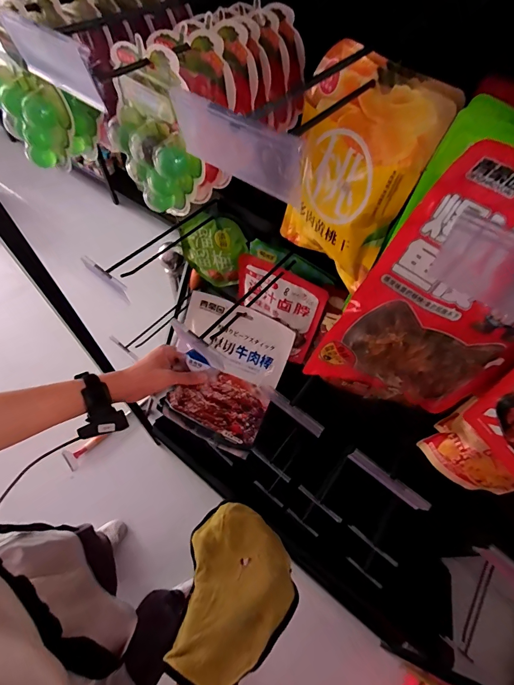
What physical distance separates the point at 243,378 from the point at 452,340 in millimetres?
323

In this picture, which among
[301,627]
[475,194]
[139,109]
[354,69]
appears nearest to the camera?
[475,194]

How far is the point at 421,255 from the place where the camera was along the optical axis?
307 mm

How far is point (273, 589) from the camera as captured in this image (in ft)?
1.39

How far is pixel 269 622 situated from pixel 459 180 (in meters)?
0.48

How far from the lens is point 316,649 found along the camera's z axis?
1567mm

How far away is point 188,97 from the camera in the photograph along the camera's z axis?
22.0cm

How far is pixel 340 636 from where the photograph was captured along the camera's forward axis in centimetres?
151.9

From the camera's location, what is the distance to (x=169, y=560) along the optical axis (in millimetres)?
1387

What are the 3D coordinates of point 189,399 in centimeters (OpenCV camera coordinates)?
(-11.9, 10.1, 63.2)

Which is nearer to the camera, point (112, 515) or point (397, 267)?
point (397, 267)

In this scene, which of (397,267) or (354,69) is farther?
(354,69)

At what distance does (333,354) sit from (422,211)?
0.17m

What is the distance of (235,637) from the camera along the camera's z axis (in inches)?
15.66

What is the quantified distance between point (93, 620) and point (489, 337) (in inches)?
23.79

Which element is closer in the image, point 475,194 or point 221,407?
point 475,194

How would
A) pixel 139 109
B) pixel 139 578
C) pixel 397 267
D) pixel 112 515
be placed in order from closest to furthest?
pixel 397 267
pixel 139 109
pixel 139 578
pixel 112 515

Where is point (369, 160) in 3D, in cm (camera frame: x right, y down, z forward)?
(12.1, -19.4, 38.4)

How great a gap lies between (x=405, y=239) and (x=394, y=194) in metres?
0.11

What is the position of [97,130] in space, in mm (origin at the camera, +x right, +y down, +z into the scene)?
(-211, -279, 472)

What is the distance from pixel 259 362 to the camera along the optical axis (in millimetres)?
583

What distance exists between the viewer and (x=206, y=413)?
0.63 meters

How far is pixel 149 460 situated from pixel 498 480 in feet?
4.39
